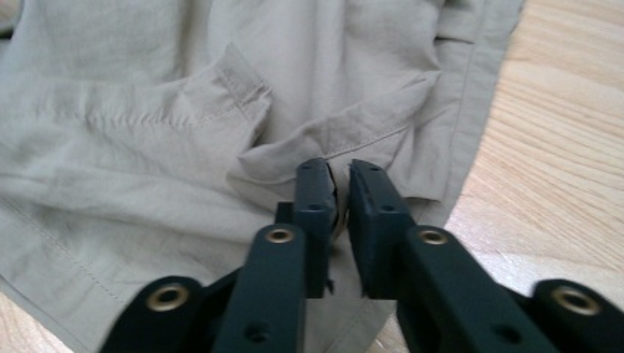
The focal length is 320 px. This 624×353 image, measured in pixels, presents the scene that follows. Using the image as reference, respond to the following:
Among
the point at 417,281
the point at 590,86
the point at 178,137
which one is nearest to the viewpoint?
the point at 417,281

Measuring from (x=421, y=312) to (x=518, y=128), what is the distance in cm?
12.8

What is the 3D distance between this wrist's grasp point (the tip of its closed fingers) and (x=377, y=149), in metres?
0.033

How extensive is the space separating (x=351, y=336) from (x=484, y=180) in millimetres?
93

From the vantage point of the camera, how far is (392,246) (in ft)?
0.253

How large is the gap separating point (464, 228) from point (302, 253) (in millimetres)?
91

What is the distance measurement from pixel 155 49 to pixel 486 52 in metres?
0.178

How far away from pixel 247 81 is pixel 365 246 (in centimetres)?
10.6

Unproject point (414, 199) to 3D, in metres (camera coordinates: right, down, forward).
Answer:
(0.039, 0.009, 0.121)

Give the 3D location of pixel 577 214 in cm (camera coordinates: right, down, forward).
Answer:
(11.0, 1.6, 13.1)

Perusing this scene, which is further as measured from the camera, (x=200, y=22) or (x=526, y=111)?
(x=200, y=22)

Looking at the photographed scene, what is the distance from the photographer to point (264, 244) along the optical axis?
0.223 feet

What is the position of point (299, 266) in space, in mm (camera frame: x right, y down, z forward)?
(-2, 17, 61)

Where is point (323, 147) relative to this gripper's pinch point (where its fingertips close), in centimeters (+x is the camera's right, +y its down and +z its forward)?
(-0.4, -1.8, 2.0)

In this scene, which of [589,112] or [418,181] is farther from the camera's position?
[589,112]

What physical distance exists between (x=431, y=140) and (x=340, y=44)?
0.212 ft

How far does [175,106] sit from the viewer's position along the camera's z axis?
0.152 m

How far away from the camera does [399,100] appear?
5.48 inches

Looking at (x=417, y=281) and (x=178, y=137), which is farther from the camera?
(x=178, y=137)

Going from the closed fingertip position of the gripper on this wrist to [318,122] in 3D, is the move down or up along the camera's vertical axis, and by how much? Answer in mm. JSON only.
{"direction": "up", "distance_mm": 29}

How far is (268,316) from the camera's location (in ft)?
0.164

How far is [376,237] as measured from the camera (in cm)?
7.7

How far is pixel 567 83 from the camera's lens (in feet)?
0.543

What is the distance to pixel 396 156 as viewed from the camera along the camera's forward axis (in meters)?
0.132

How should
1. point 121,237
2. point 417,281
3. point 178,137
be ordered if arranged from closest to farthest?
point 417,281, point 121,237, point 178,137

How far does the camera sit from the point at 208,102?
0.497 ft

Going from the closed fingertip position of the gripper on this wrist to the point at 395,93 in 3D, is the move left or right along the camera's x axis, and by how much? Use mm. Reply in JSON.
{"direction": "right", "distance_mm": 29}
